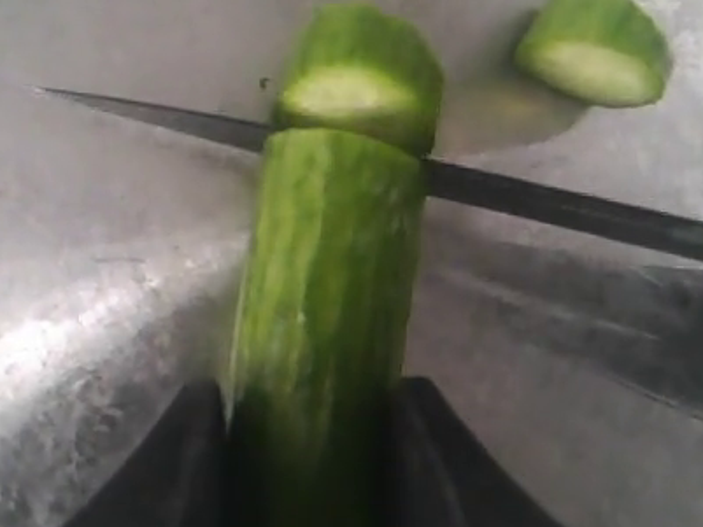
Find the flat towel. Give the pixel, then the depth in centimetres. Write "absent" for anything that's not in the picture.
absent
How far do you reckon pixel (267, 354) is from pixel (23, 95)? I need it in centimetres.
6.4
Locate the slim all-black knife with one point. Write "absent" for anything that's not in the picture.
(544, 203)
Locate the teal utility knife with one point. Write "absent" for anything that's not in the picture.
absent
